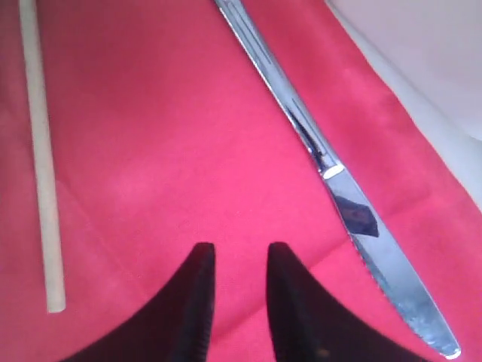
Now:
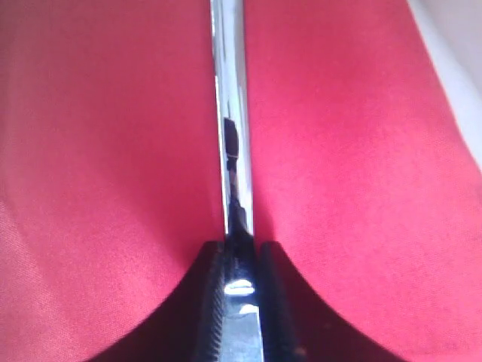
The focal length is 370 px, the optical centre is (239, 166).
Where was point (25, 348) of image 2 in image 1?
[87, 294]
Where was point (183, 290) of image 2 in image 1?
on the gripper
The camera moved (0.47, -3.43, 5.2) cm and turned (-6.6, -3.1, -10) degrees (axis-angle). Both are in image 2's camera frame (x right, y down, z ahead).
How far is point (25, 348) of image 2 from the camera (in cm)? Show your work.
In image 1: (87, 294)
Lens distortion: small
Corrected for the turn = (87, 294) rotated by (6.6, 3.1, 10) degrees = (98, 221)
Disparity in y = 221 − 348 = -127 px
Pixels from centre = 221 − 166 = 55 px
Depth = (focal length × move down − pixels from centre × move ahead) / disparity = (370 × (-3.43) − 55 × 5.2) / (-127) = (-1269.1 − 286) / (-127) = -1555.1 / (-127) = 12.2 cm
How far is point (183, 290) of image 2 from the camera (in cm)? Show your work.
In image 1: it moves with the camera, so can't triangulate
Depth ≈ 8.6 cm
